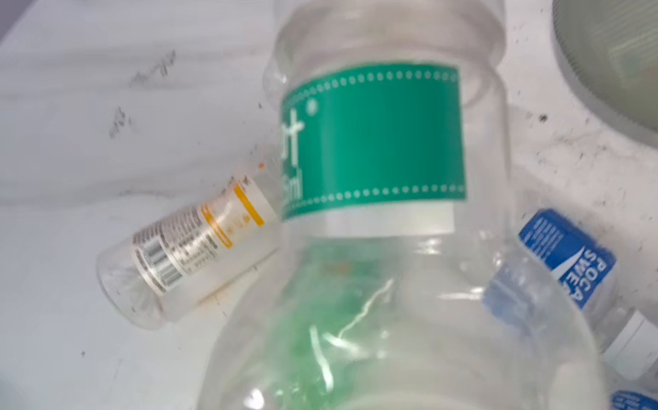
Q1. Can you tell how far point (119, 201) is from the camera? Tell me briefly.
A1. Roughly 40.7cm from the viewpoint.

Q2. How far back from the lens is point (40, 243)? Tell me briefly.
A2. Maybe 41.1cm.

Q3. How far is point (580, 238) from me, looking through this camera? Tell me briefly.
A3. Point (580, 238) sits about 22.8cm away.

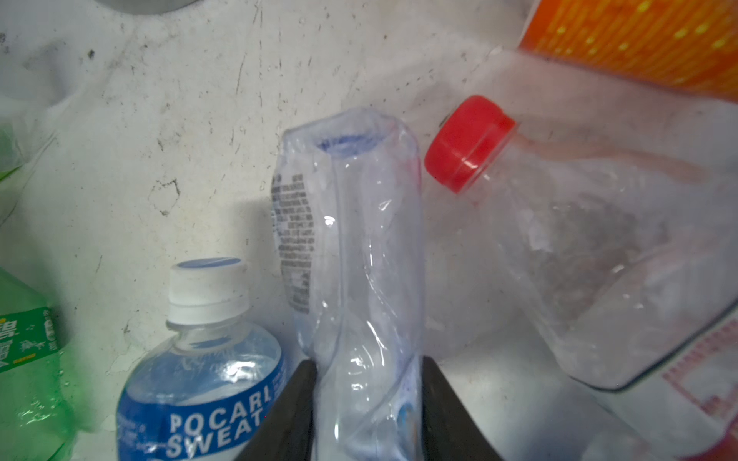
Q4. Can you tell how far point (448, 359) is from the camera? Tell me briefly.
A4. Roughly 12.4cm from the viewpoint.

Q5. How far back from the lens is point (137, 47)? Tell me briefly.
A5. Maybe 16.3cm.

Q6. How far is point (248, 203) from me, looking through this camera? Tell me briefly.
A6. Point (248, 203) sits about 14.6cm away.

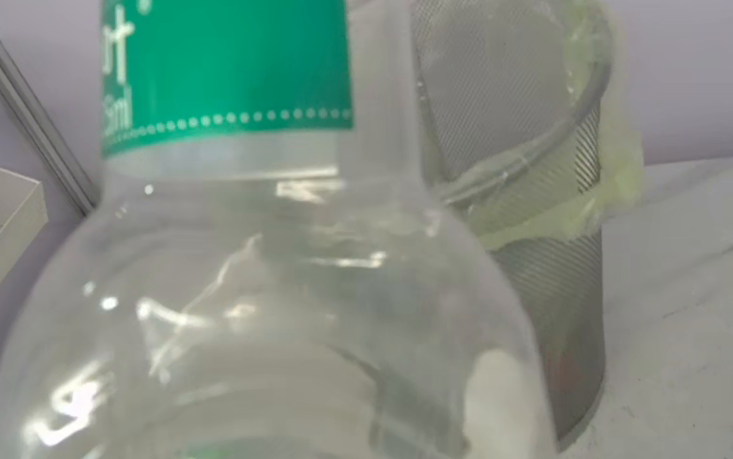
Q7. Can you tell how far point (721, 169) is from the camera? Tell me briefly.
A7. Roughly 67.6cm from the viewpoint.

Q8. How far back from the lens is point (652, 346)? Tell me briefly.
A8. Maybe 56.3cm.

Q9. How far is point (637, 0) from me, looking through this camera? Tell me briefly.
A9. Point (637, 0) sits about 62.0cm away.

